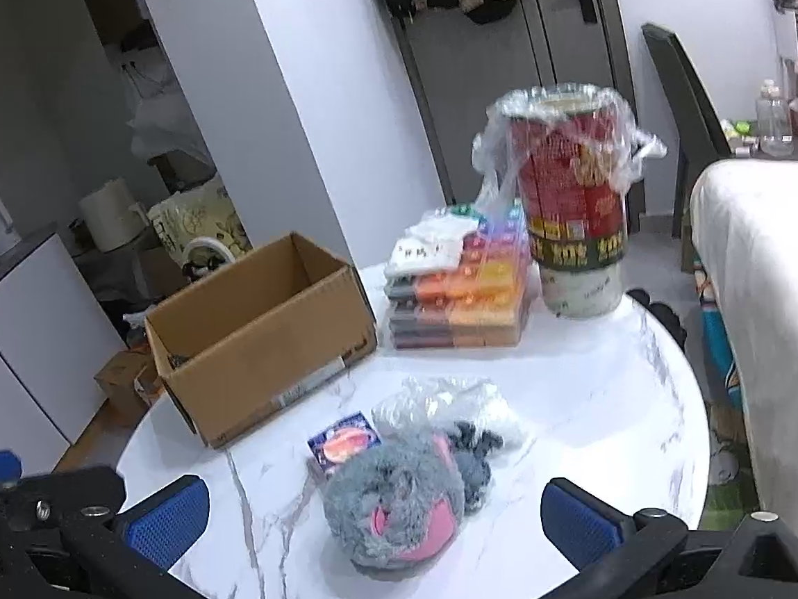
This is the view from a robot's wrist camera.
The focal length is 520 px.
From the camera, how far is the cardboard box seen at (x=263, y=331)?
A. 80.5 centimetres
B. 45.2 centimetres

B

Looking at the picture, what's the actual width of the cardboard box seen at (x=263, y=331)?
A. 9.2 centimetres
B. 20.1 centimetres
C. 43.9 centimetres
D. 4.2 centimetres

B

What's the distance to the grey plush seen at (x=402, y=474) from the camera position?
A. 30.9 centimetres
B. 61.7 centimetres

A

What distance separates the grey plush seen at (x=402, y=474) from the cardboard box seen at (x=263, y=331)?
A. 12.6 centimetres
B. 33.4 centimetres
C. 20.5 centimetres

C

